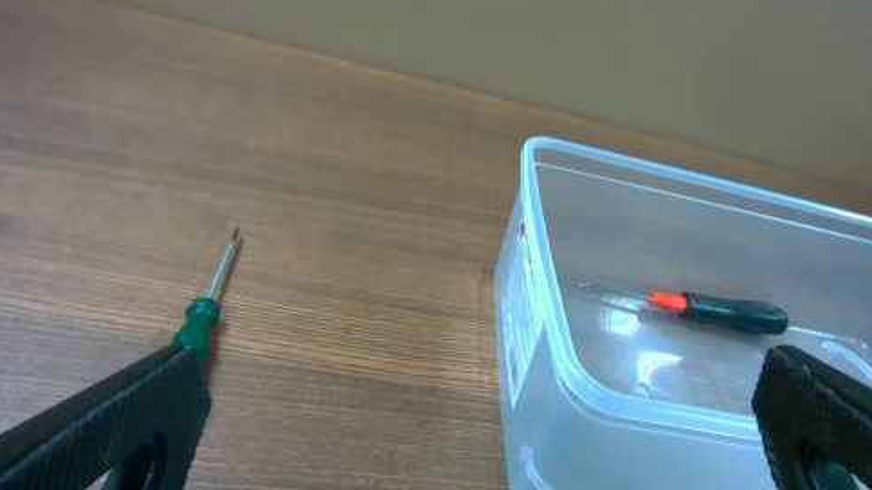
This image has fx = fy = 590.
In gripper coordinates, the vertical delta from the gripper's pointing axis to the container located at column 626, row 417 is 90 mm down.
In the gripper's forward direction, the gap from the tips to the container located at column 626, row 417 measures 69 mm.
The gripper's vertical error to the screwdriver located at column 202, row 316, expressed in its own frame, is 112 mm down.
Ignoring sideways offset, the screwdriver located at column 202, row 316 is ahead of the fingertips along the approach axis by 145 mm.
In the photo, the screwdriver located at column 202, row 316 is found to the left of the gripper.
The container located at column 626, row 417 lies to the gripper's right.
